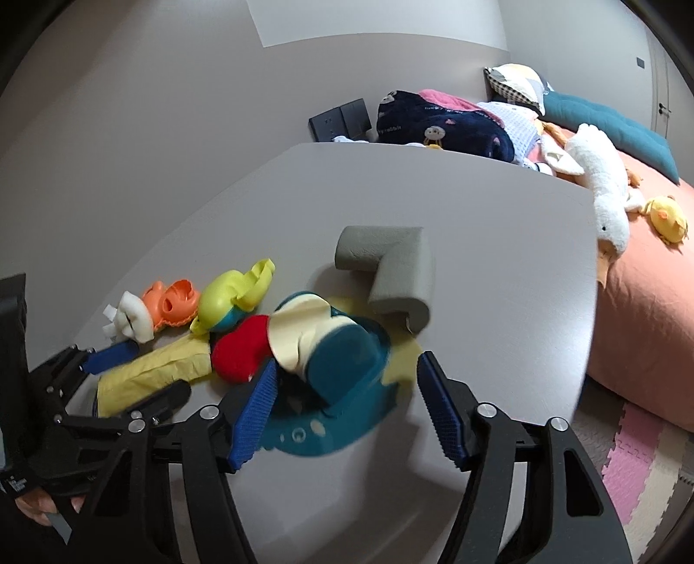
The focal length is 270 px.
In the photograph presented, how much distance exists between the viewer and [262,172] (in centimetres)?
39.3

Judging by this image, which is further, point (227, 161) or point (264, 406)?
point (227, 161)

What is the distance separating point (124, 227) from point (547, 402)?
49.6 cm

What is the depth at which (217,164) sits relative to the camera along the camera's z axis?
36.4 centimetres

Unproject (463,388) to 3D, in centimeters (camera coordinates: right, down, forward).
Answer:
(4.3, 3.5, 8.8)

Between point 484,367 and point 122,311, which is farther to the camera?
point 122,311

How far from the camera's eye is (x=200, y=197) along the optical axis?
1.207 feet

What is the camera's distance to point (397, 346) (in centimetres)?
14.3

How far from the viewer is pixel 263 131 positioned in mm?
397

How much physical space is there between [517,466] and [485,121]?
554mm

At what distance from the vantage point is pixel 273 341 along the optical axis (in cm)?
11.2

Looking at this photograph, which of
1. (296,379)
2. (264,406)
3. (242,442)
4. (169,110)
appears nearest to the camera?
(242,442)

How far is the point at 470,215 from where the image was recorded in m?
0.199

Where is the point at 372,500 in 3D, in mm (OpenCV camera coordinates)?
(11, 94, 93)

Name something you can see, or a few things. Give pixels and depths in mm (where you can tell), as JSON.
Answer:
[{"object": "teal cut-out sheet", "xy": [329, 430], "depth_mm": 121}, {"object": "white plush goose", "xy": [603, 195]}, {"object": "teal toy shoe", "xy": [342, 356], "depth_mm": 112}, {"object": "bed", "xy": [641, 304]}]

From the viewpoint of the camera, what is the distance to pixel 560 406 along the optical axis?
0.093m

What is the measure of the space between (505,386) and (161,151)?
47.1 cm

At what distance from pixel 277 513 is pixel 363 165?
13.68 inches
